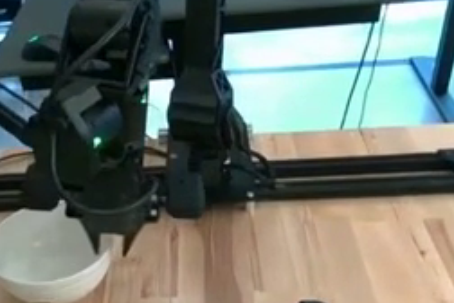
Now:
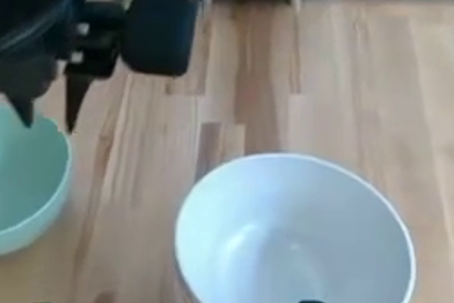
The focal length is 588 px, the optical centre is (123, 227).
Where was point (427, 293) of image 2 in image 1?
out of view
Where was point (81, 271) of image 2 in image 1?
out of view
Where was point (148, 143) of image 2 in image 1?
out of view
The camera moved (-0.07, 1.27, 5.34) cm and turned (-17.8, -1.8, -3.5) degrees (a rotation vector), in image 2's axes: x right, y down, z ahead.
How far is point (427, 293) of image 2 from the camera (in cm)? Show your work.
Match in image 1: out of view, so can't triangulate
Depth ≈ 48.0 cm
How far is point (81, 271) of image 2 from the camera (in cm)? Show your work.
Match in image 1: out of view, so can't triangulate
Depth ≈ 52.1 cm
